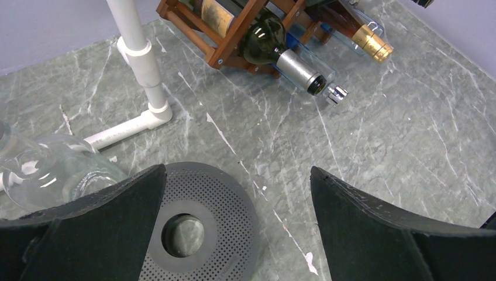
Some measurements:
- If the image were displayed upside down on a monitor, which of the gold-capped bottle near column 371, row 42 or the dark grey perforated disc near column 234, row 216 would a viewer see further down the screen?
- The gold-capped bottle
- When the dark grey perforated disc near column 234, row 216 and the gold-capped bottle near column 371, row 42 are slid together sideways, which edge of the gold-capped bottle near column 371, row 42 makes contact, right or left?
- Left
- Tap the gold-capped bottle near column 371, row 42 on its right side, camera view. Does the gold-capped bottle near column 371, row 42 end up farther or closer, relative to the dark grey perforated disc near column 234, row 216?
- Closer
